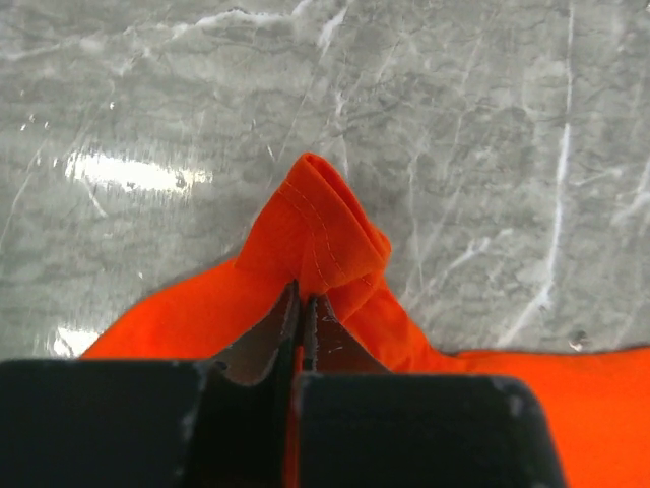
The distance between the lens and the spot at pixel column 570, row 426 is 0.225 m.
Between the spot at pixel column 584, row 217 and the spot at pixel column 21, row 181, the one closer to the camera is the spot at pixel column 21, row 181.
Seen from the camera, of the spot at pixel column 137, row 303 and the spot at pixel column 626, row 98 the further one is the spot at pixel column 626, row 98.
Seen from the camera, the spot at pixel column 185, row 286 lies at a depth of 0.175 m.
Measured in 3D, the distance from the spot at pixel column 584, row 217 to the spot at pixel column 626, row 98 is 0.071 m.
